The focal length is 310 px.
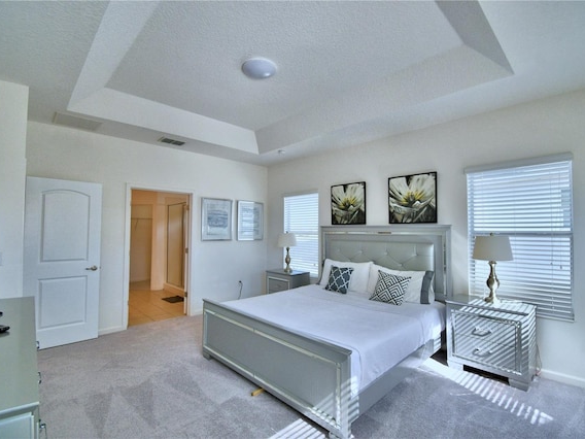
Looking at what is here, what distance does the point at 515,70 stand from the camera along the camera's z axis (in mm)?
2405

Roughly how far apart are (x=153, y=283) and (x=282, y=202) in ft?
12.5

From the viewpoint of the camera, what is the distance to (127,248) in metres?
4.34

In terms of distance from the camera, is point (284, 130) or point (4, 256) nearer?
point (4, 256)

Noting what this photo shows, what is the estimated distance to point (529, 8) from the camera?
186 cm

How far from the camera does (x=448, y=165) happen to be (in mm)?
3514

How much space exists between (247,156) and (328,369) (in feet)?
12.3

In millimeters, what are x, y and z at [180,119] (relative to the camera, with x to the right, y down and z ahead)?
(-1437, -1296, 4001)

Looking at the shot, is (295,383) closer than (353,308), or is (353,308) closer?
(295,383)

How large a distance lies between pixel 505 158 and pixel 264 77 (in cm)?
258

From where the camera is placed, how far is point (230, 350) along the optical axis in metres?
2.95

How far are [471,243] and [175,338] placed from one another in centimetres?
370

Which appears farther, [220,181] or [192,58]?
[220,181]

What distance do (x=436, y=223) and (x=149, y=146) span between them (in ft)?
13.3

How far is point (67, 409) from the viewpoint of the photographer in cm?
237

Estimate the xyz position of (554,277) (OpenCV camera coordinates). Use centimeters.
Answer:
(244, 54, 277)

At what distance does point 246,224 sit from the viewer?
5.68 meters

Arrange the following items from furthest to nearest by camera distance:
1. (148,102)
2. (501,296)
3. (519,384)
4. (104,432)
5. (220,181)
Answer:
(220,181)
(148,102)
(501,296)
(519,384)
(104,432)

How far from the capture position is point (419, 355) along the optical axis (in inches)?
108

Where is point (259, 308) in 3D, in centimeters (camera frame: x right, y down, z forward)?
(-33, 89, 305)

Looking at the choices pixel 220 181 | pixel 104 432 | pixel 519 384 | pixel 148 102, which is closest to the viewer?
pixel 104 432

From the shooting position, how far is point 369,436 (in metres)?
2.04

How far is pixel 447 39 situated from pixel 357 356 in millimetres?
2513
